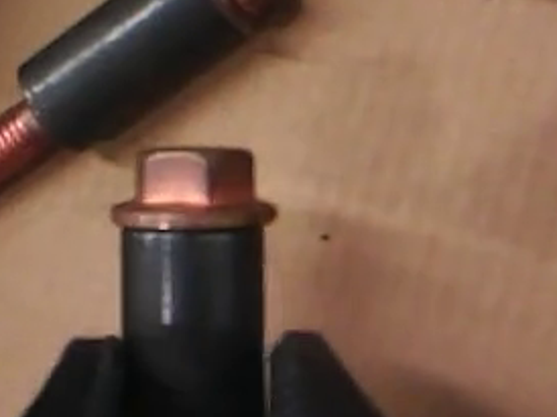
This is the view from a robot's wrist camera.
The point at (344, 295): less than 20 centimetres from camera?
yes
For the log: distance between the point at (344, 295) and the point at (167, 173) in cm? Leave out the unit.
5.0
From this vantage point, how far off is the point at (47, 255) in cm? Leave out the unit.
16.3
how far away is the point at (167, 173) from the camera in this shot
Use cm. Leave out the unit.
11.0
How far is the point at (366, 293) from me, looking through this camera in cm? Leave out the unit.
15.0
